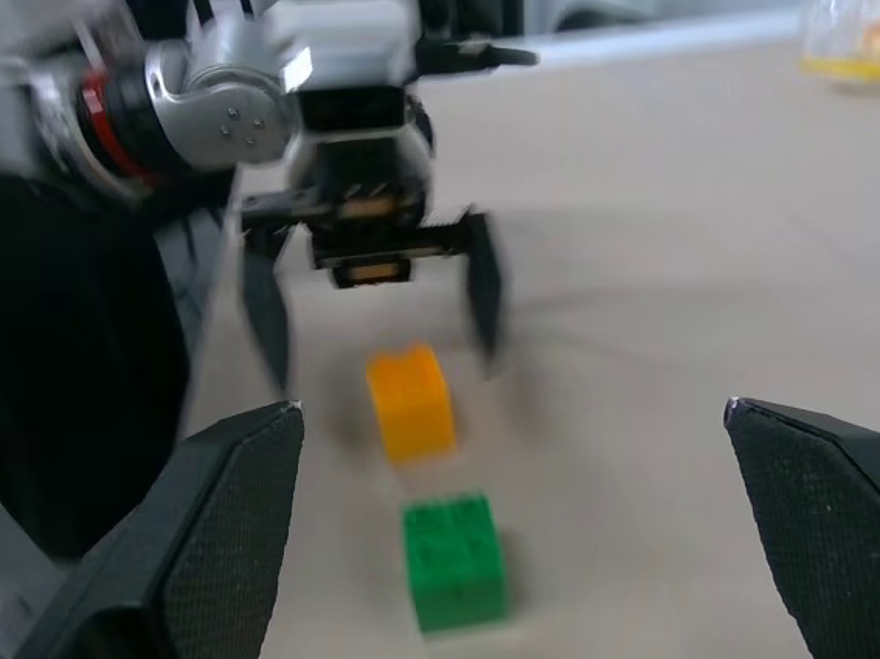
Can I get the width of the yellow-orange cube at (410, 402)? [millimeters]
I'd estimate 30 millimeters.

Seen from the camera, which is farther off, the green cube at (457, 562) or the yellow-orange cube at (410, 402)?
The more distant is the yellow-orange cube.

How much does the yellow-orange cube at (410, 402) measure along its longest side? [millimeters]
I'd put the yellow-orange cube at (410, 402) at 48 millimeters.

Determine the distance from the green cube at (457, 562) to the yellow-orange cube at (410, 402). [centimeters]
That's roughly 7.8 centimeters.

